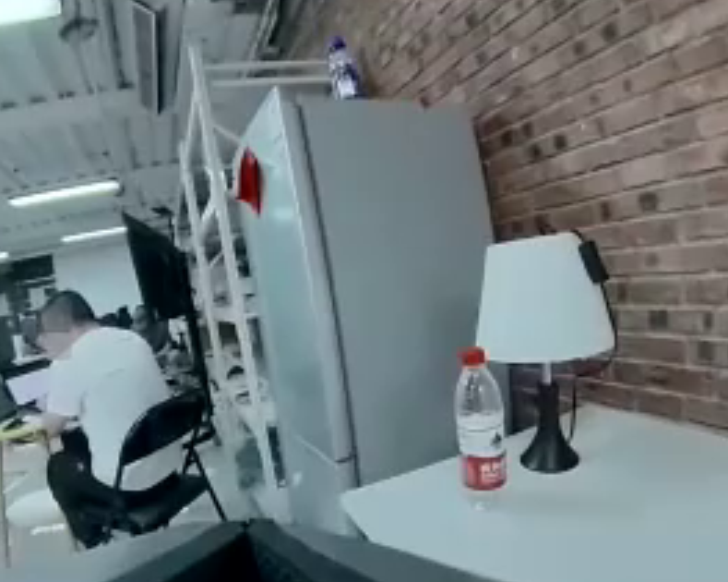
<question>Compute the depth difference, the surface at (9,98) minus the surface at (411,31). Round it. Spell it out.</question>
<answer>ninety-seven centimetres</answer>
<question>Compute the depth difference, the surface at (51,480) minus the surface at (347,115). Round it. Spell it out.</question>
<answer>twenty-eight centimetres</answer>
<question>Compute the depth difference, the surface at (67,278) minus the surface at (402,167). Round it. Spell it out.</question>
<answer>two hundred forty-three centimetres</answer>
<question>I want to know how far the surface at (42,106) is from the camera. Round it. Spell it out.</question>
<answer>two hundred fifty-two centimetres</answer>
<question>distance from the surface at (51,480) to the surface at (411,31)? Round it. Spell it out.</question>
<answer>two hundred eight centimetres</answer>
